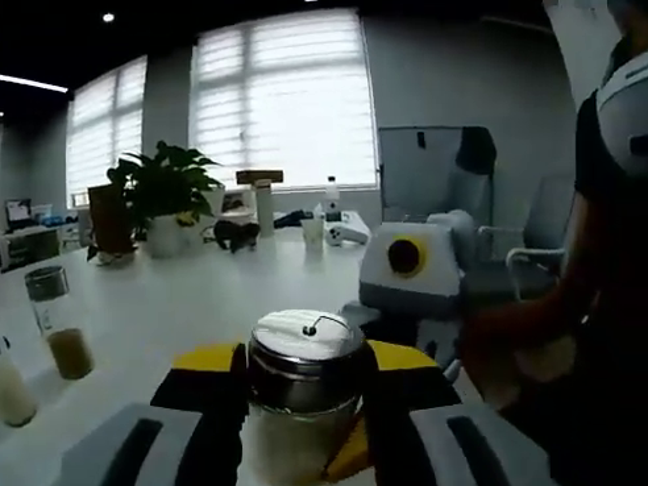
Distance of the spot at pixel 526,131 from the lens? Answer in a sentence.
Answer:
It's roughly 5.9 ft from the lens.
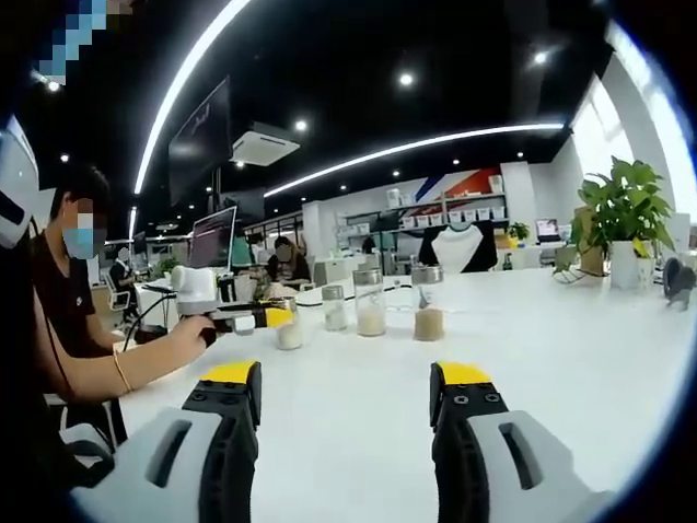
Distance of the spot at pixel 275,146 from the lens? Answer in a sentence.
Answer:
It's roughly 9.5 ft from the lens.
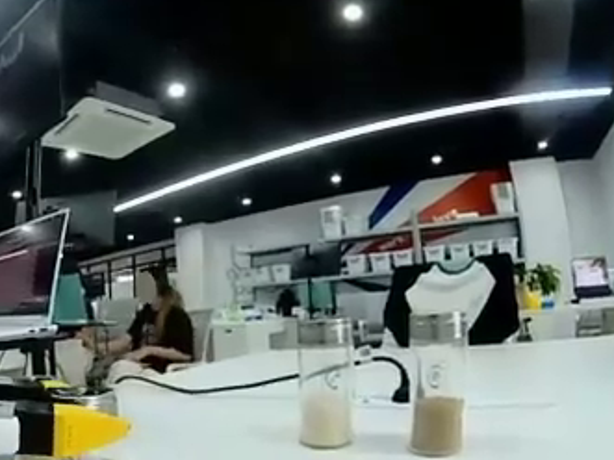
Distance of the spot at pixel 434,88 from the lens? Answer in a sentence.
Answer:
It's roughly 12.7 ft from the lens.
